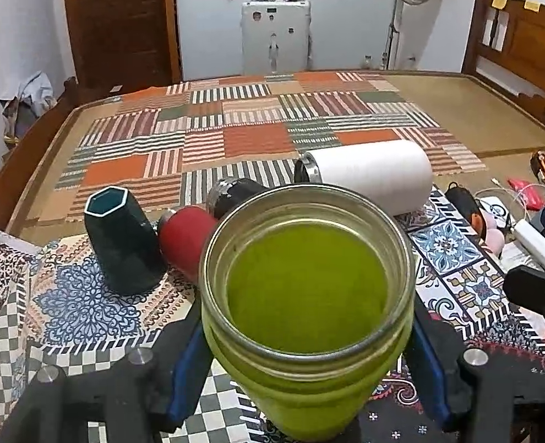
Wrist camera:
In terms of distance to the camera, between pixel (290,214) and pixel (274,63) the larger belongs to pixel (274,63).
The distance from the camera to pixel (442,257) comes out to 32.1 centimetres.
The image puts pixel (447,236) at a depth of 34.3 centimetres.
